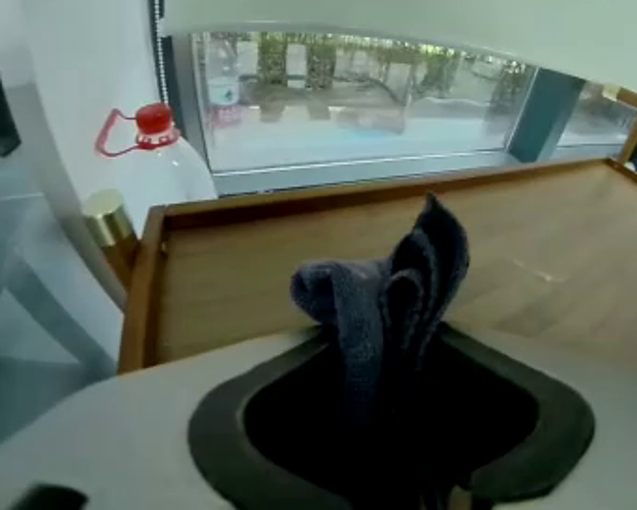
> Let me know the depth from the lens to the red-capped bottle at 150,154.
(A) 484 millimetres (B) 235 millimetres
B
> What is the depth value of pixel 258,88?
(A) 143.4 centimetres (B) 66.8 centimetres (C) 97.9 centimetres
B
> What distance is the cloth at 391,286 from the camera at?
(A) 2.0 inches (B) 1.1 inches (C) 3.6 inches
C
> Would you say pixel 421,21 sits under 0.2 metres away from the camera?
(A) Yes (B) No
B
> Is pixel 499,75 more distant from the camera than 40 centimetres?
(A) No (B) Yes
B
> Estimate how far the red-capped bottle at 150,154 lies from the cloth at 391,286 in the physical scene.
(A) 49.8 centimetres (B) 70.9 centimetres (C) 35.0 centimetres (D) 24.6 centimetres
D
